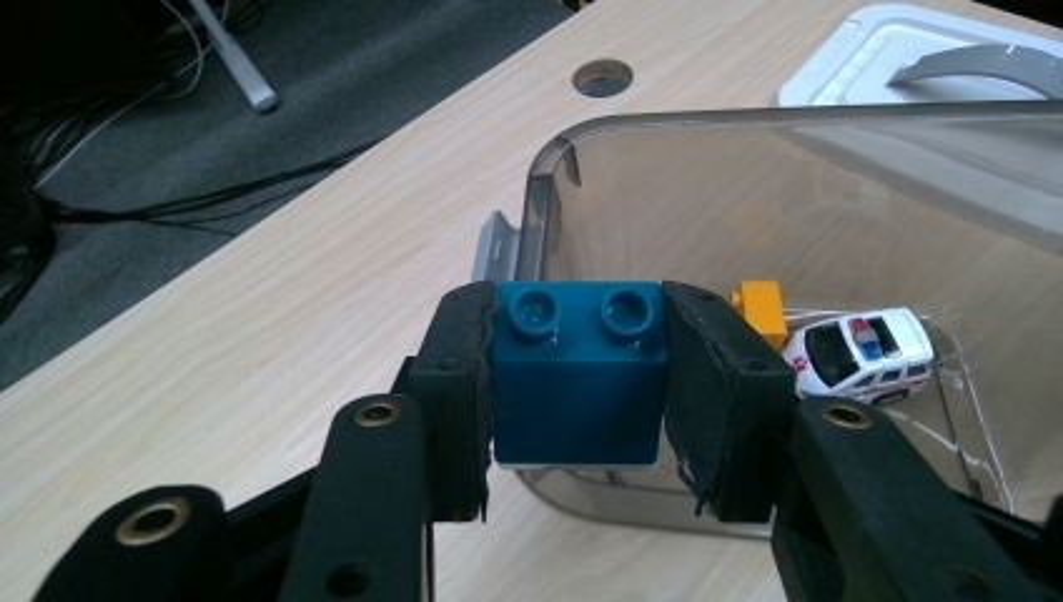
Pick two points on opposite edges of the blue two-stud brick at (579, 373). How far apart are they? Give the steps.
Actual size: about 3.8 cm
Edge pixels: (579, 282), (579, 465)
Apparent size = 465 - 282 = 183 px
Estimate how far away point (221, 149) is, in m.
1.473
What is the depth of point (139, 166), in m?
1.483
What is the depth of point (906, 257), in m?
0.324
